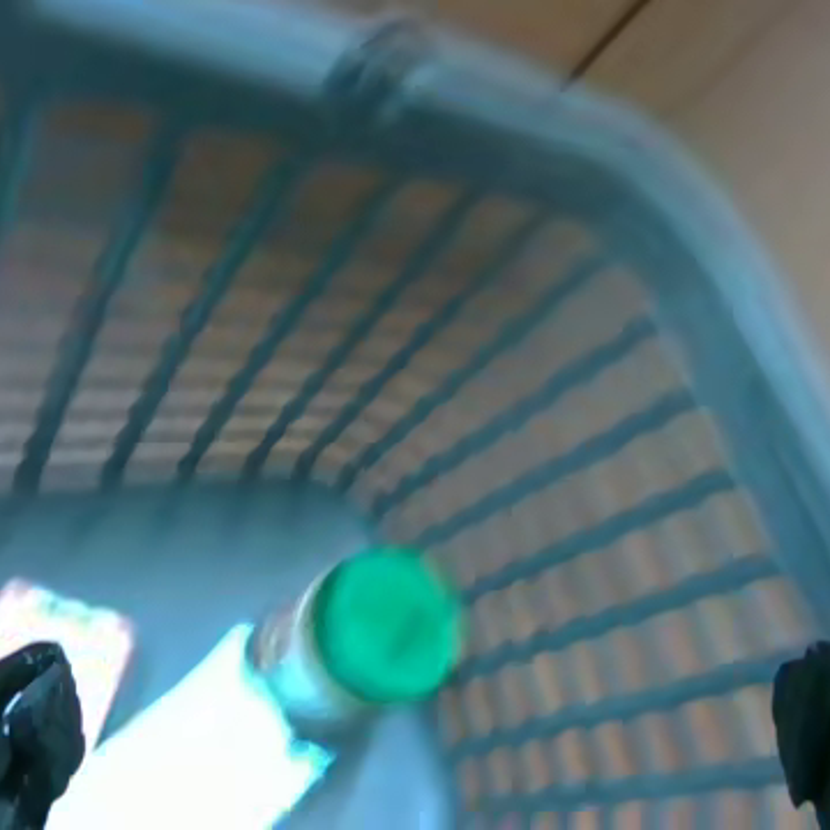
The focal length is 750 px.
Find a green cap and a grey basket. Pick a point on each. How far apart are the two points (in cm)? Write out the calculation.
Green cap: pixel (388, 637), depth ≈ 31.5 cm
Grey basket: pixel (153, 243), depth ≈ 22.8 cm
Offset across the image ≈ 16.0 cm
Depth offset = 31.5 - 22.8 = 8.7 cm
Total distance = sqrt(offset across the image^2 + depth offset^2) = sqrt(16.0^2 + 8.7^2) = 18.2 cm
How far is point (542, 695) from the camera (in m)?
0.34
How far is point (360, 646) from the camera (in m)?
0.31
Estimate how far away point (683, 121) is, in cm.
59.2
